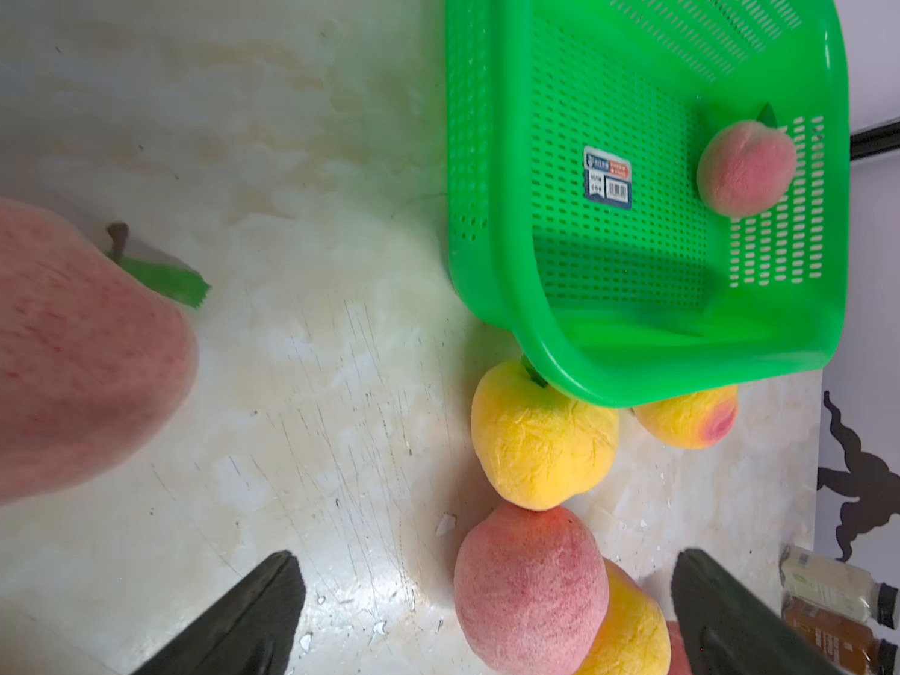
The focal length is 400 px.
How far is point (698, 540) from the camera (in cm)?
39.4
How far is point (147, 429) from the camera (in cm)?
11.1
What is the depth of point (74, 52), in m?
0.135
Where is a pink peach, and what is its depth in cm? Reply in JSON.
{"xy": [24, 349], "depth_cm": 8.5}
